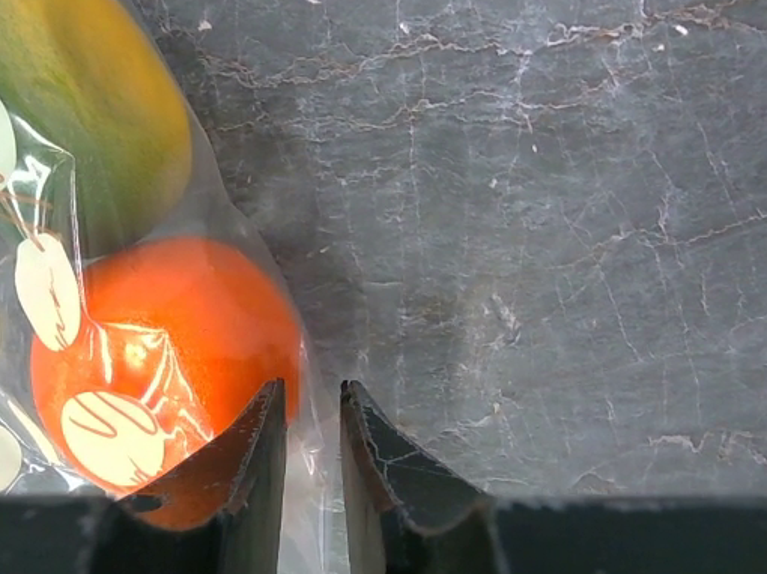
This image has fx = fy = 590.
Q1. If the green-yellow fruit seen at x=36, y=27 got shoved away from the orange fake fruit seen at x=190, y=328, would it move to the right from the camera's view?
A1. No.

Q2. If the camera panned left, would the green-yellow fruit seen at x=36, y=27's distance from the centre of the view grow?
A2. No.

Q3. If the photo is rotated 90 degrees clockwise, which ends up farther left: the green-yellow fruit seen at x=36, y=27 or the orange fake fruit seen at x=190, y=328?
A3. The orange fake fruit.

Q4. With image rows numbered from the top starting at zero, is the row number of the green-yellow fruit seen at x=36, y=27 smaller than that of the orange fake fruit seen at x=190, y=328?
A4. Yes.

